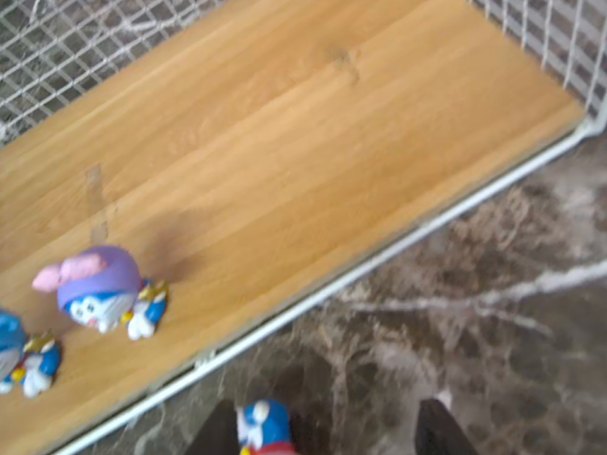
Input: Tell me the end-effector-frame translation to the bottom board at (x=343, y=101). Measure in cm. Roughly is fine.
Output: 1 right, 3 up and 14 forward
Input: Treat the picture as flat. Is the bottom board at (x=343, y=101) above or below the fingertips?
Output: Above
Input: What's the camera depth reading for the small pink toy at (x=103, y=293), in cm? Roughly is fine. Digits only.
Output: 16
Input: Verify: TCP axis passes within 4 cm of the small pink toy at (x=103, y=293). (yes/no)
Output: No
